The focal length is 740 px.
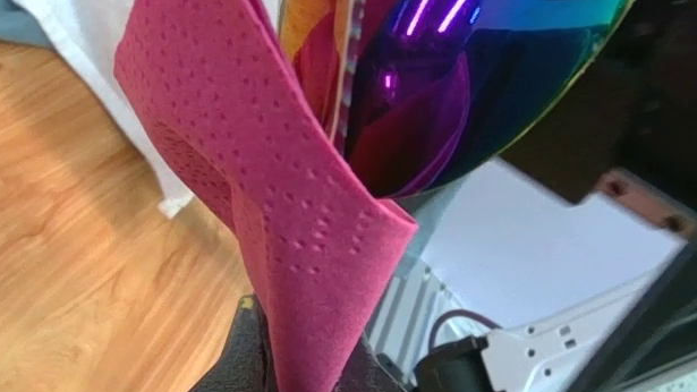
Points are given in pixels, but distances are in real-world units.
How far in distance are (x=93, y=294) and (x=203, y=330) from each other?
10.0 centimetres

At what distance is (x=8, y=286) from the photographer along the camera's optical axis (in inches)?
18.31

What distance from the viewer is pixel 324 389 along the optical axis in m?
0.092

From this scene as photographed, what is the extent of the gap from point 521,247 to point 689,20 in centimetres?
70.1

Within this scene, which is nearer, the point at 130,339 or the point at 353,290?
the point at 353,290

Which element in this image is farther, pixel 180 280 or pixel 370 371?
pixel 180 280

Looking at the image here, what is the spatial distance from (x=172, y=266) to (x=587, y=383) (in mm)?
457

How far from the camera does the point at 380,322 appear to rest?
30.76 inches

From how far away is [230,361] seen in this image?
0.104 meters

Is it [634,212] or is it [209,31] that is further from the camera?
[634,212]

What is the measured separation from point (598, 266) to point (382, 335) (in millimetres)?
271

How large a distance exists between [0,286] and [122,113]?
206 millimetres

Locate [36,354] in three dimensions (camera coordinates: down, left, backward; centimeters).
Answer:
(10.1, 19.9, -45.4)

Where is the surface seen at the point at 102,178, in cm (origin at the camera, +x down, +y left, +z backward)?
(-1.4, 19.9, -58.5)

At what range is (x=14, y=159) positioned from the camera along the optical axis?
0.525 m

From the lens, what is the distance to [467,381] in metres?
0.564

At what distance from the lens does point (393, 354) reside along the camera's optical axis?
30.23 inches

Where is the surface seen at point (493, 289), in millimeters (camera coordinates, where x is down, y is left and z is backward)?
(116, -176, -913)

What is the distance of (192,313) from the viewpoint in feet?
1.906

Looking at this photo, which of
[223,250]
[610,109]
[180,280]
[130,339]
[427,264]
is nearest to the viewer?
[610,109]

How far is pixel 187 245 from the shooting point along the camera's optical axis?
0.618m

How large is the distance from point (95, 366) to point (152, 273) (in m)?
0.104

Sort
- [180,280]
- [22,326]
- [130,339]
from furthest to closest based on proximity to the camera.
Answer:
[180,280], [130,339], [22,326]
